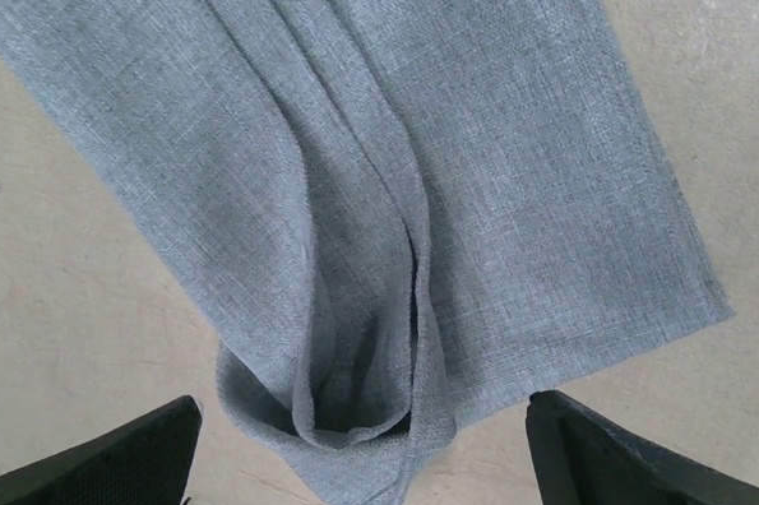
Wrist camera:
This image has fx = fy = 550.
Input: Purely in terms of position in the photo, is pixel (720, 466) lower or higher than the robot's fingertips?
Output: lower
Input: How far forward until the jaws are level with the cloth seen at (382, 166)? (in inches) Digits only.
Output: 2.6
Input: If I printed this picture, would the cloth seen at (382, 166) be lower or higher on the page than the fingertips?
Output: higher
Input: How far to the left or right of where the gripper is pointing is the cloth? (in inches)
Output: right by 0.1
